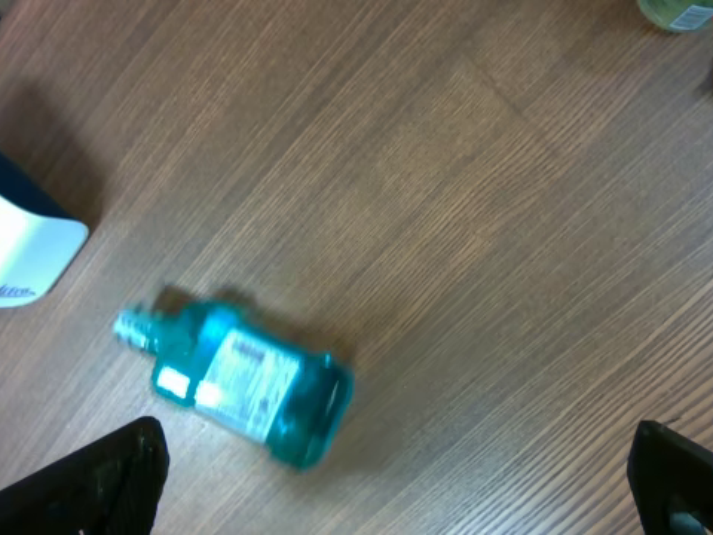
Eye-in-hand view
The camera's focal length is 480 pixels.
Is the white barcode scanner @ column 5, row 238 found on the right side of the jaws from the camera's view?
no
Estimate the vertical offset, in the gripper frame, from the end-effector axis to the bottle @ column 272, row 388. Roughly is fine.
down: 140 millimetres
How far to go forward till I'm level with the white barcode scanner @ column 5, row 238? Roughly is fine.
222 millimetres
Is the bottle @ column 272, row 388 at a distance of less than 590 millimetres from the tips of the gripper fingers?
yes
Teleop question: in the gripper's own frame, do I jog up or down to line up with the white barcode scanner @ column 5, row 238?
down
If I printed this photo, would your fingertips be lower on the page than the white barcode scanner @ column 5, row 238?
yes
